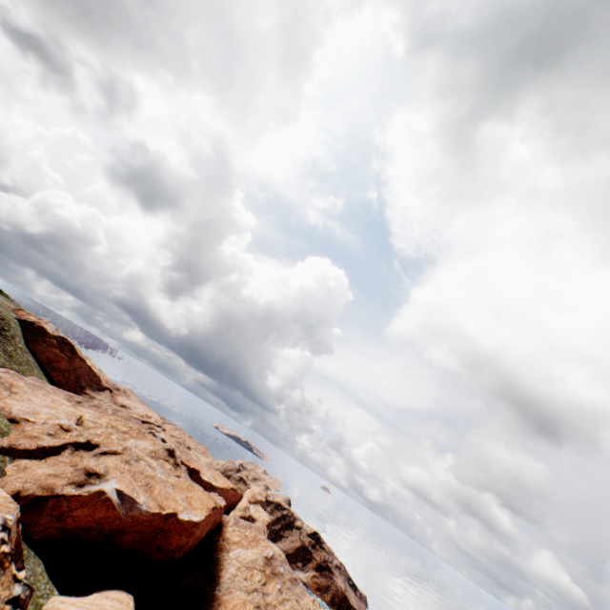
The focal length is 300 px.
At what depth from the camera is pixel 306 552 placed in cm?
7738

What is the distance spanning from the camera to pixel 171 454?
59.9 meters

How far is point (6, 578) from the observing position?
1689 cm

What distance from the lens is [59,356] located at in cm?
6619

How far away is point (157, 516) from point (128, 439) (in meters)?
25.3

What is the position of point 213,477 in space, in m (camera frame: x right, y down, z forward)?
(-22.20, 42.18, 74.38)

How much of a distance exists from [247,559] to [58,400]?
4127 cm

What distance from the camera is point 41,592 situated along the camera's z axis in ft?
80.6

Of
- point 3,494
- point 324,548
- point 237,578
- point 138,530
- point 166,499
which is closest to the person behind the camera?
point 3,494

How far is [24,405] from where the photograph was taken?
135ft

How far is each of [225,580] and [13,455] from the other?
34.0 metres

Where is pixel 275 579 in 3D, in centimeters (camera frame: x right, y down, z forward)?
(-474, 4480, 4969)

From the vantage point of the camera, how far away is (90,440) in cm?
4178

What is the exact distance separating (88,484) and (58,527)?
4.02 metres

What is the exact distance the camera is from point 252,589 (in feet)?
150

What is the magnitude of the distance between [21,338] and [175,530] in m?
48.3

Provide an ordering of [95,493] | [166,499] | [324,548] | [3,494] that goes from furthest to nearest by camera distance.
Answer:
[324,548]
[166,499]
[95,493]
[3,494]

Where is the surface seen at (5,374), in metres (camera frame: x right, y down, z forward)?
(-43.15, 9.95, 43.91)

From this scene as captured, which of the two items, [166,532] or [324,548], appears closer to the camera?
[166,532]

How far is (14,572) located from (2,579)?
808mm

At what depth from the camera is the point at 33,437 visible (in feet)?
118

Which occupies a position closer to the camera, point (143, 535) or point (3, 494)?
point (3, 494)

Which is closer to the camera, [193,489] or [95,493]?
[95,493]
